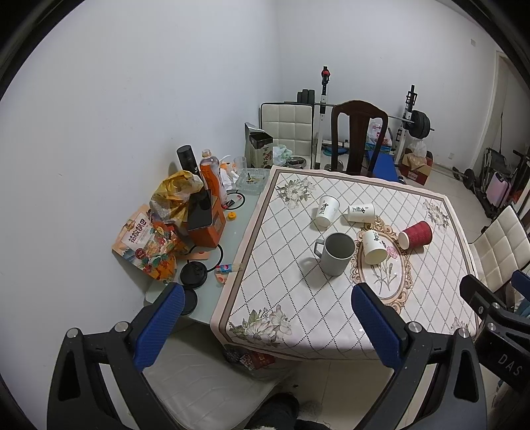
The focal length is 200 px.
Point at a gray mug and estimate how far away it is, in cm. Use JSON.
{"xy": [341, 247], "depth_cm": 53.3}
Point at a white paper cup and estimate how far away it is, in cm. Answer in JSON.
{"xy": [376, 254], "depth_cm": 52.7}
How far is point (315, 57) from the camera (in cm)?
164.5
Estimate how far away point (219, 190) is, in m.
0.722
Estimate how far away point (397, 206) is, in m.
0.712
